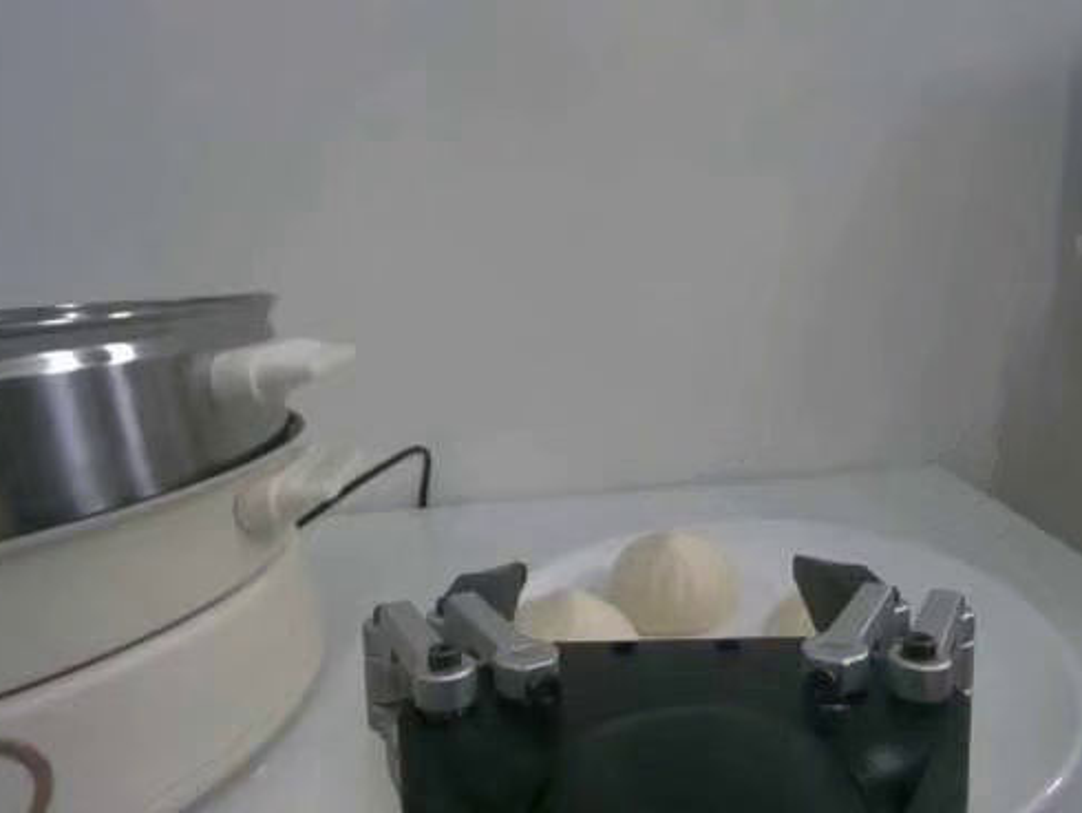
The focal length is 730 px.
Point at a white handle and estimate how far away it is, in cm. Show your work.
Position in the image: (263, 372)
Opposite edges: (278, 340), (286, 397)
Span in pixels = sqrt((286 - 278)^2 + (397 - 340)^2) = 58 px
Real span ≈ 2.7 cm
Depth = focal length * real span / span in pixels = 730 * 2.7 / 58 = 34.0 cm
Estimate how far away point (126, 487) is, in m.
0.283
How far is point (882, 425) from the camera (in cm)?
71.2
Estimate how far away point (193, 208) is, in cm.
62.7
